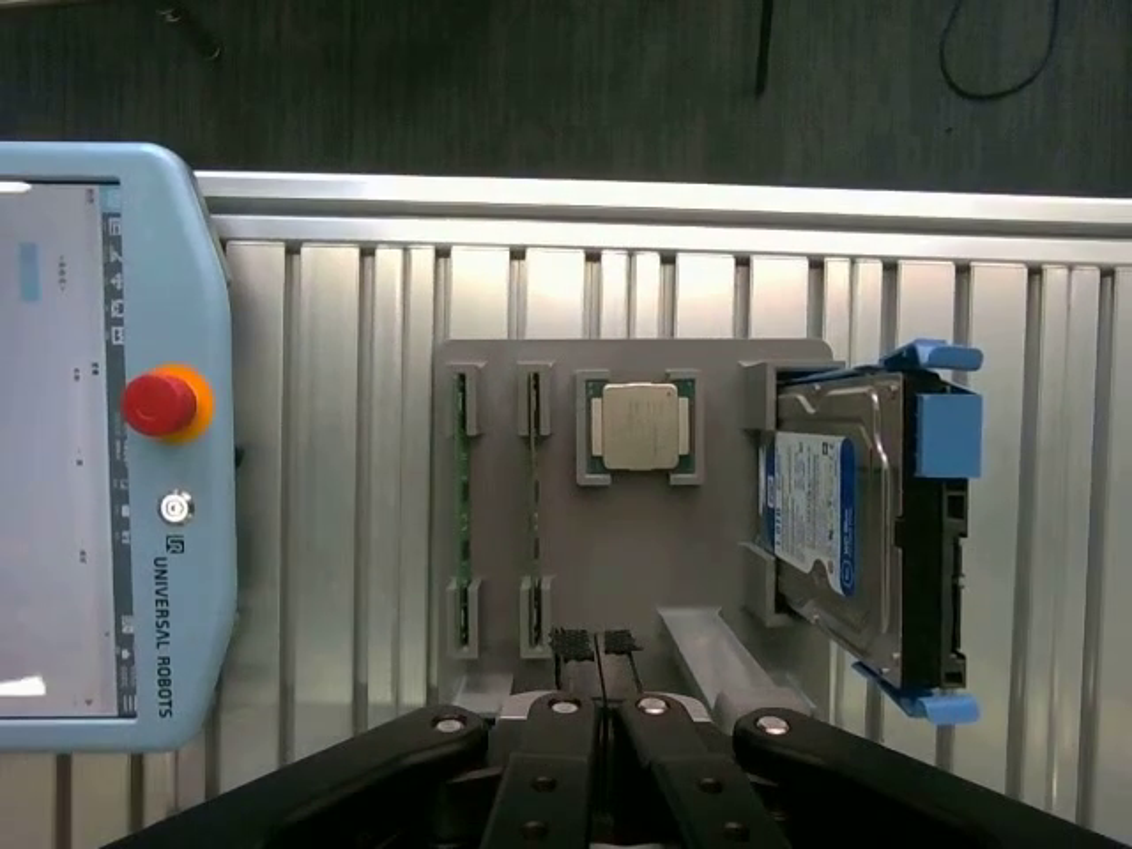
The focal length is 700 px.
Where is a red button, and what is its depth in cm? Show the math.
Location: (160, 402)
Edges: (160, 374), (160, 435)
Span in pixels = 435 - 374 = 61 px
Real span ≈ 2.8 cm
Depth = focal length × real span / span in pixels = 700 × 2.8 / 61 = 32.1 cm
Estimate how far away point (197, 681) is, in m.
0.337
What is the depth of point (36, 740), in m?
0.337
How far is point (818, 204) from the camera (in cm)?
37.1
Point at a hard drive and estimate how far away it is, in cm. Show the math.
Location: (871, 458)
Edges: (858, 658), (873, 368)
Span in pixels = √((873 - 858)² + (658 - 368)²) = 290 px
Real span ≈ 10.2 cm
Depth = focal length × real span / span in pixels = 700 × 10.2 / 290 = 24.6 cm
